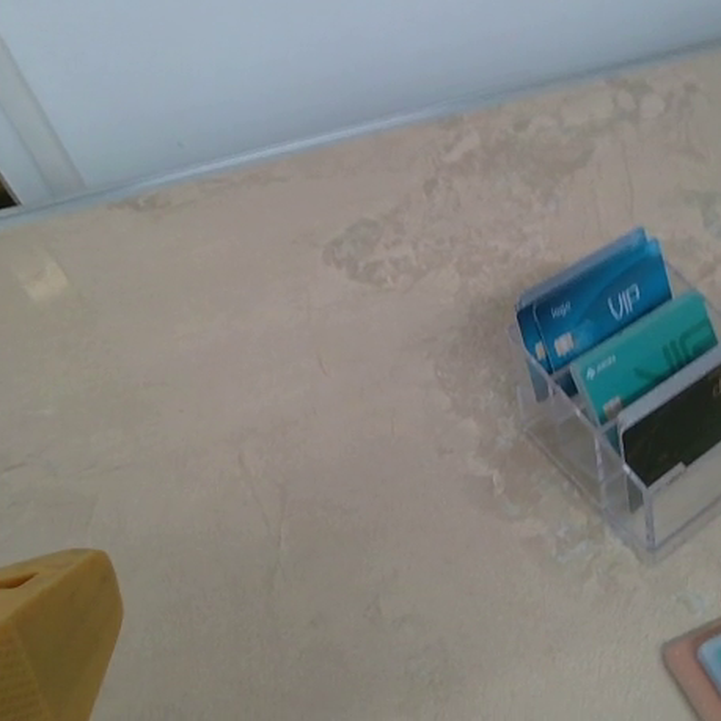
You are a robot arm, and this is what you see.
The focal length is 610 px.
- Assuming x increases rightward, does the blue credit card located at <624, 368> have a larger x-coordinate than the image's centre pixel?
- Yes
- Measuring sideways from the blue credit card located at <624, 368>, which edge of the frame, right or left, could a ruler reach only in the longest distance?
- Left
